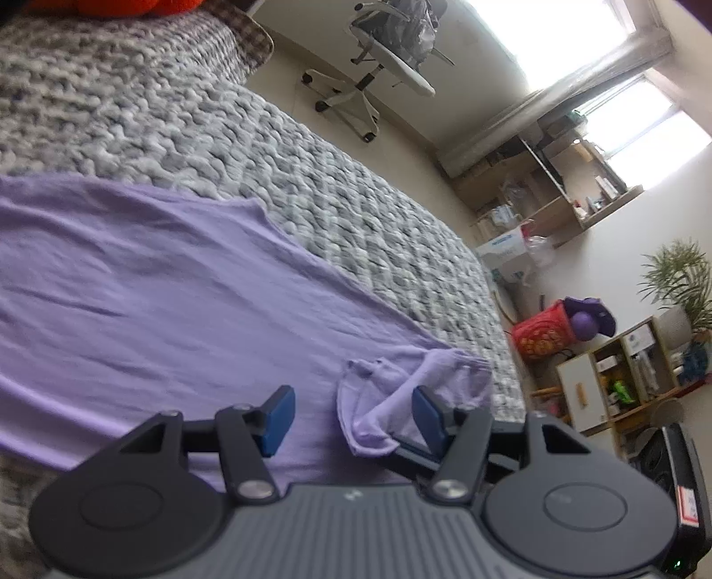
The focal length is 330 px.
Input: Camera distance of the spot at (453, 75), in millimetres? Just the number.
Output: 1849
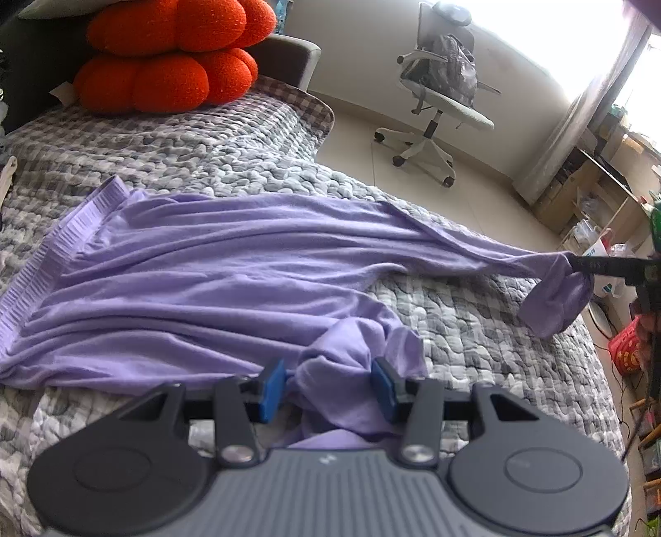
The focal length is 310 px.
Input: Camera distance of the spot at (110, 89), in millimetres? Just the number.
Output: 319
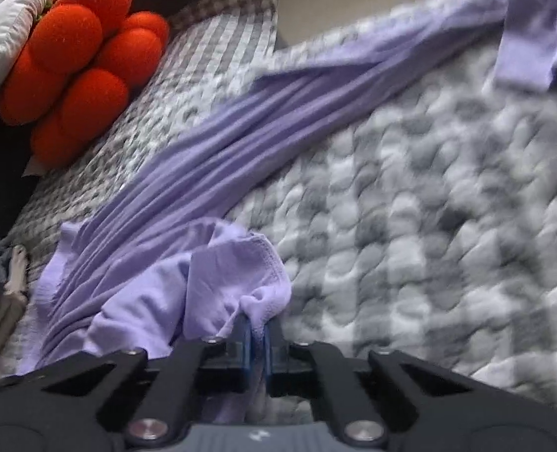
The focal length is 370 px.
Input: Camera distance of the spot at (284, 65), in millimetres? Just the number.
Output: 321
